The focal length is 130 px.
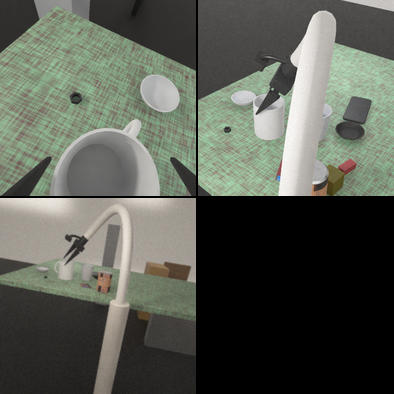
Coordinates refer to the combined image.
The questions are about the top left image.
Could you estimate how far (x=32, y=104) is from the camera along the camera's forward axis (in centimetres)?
24.2

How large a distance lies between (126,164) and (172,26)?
87.08 inches

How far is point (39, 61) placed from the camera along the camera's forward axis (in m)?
0.282

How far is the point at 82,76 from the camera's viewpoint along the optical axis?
27.7 cm

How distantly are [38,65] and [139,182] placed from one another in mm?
263

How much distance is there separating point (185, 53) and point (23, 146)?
1.979m

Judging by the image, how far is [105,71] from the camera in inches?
11.44

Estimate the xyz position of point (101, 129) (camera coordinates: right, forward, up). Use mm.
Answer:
(4, 128, -31)

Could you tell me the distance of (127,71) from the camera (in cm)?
29.7

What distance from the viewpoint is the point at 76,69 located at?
0.933 ft

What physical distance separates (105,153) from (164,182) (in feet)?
0.356

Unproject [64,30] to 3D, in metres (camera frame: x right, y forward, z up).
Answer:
(-0.078, 0.327, 0.161)

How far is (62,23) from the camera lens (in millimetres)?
336

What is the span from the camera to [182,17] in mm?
1941
